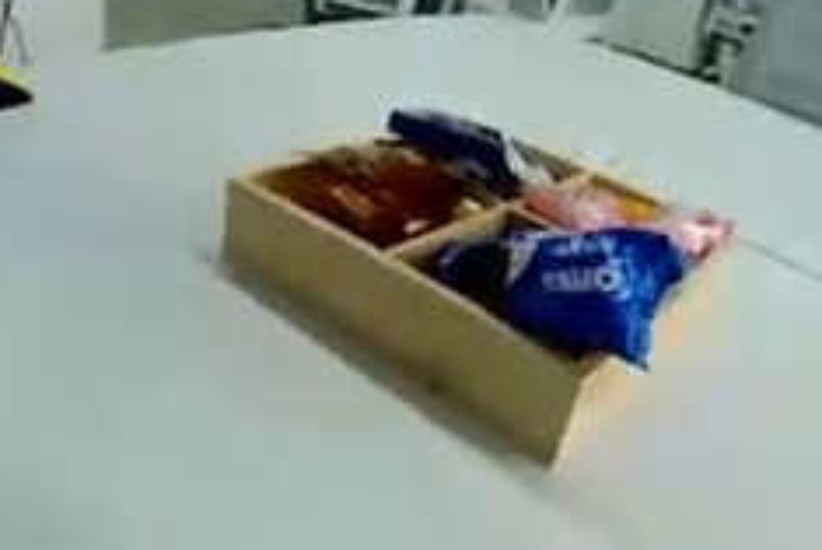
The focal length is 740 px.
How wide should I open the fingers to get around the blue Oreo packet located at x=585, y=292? 4.1 centimetres
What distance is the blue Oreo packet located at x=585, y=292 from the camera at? 24.4 centimetres
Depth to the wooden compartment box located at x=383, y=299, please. 31.2 centimetres
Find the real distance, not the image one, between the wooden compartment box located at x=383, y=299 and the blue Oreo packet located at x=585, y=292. 9.4 centimetres
